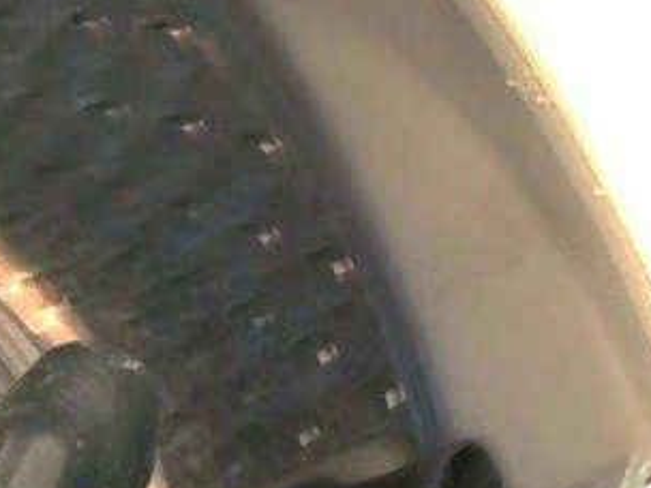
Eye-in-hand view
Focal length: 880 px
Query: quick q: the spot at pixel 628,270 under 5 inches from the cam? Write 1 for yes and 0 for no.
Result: 0
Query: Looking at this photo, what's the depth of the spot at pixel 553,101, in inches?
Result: 6.8 inches.
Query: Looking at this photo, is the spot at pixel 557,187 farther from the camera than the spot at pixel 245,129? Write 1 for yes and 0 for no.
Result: 0
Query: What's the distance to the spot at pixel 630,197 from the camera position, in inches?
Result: 6.7 inches.
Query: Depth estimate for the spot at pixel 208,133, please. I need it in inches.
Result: 14.8 inches.
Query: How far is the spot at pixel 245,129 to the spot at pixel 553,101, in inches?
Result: 8.0 inches.
